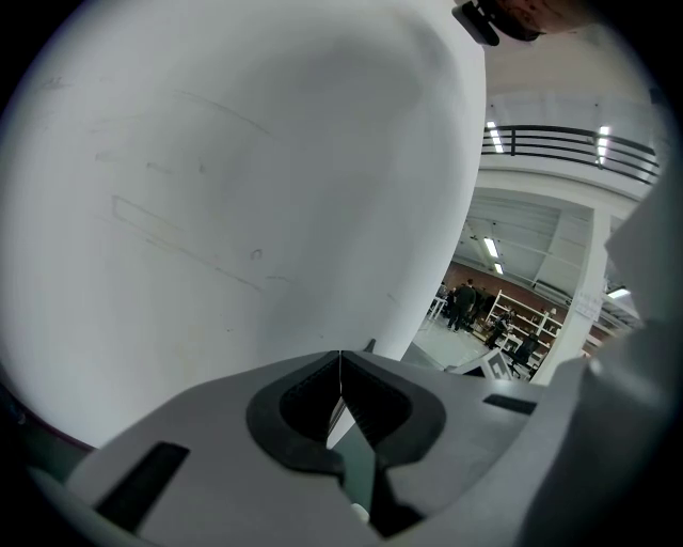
* **the spot at pixel (451, 163) depth from viewpoint:** 24 centimeters
* **distance camera to the spot at pixel (231, 306):** 15 centimeters
* **depth to the spot at pixel (287, 313):** 19 centimeters
* **the spot at pixel (268, 141) range from camera:** 12 centimeters
* **the spot at pixel (247, 353) depth value:** 18 centimeters
* **the spot at pixel (451, 163) distance from the spot at pixel (408, 331):** 37 centimeters
